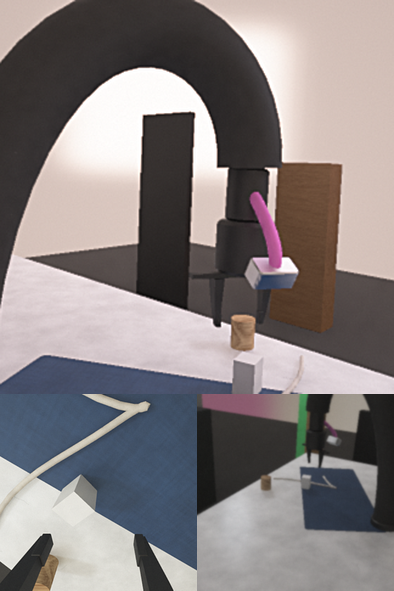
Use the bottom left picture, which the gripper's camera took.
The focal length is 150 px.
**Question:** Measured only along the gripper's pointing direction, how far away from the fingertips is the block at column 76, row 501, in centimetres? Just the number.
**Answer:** 4.9

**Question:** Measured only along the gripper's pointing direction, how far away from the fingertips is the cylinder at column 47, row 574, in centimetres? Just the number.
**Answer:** 5.9

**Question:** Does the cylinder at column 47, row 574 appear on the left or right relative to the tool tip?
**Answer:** left

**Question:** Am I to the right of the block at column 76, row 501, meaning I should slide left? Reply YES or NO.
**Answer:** YES.

